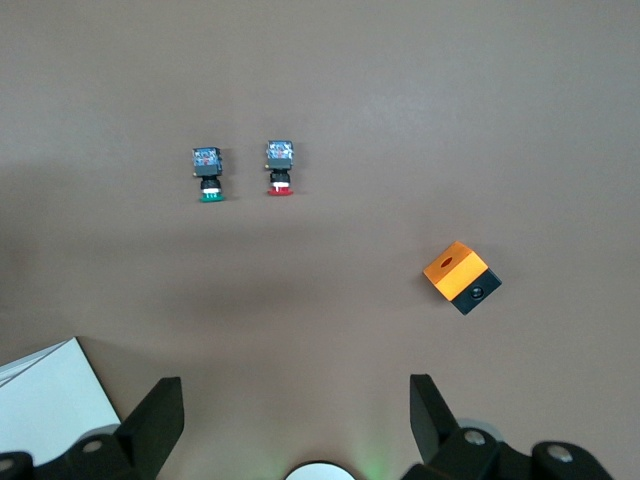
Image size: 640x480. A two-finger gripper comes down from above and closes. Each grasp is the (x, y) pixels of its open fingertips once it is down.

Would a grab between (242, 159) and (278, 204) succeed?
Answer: No

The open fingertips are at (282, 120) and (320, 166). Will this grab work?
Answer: No

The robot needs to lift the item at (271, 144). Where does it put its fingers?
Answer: [[260, 167], [299, 169]]

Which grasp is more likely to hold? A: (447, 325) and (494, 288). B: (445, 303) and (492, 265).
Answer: B

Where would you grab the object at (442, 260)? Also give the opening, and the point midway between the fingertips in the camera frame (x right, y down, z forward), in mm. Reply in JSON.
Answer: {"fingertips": [[439, 298], [485, 257]], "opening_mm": 90, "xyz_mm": [208, 54, 573]}

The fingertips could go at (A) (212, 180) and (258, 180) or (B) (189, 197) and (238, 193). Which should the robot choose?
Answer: B

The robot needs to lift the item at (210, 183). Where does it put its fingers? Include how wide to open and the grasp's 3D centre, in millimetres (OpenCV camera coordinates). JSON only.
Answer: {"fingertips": [[209, 144], [213, 204]], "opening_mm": 89, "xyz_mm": [-168, -101, 586]}

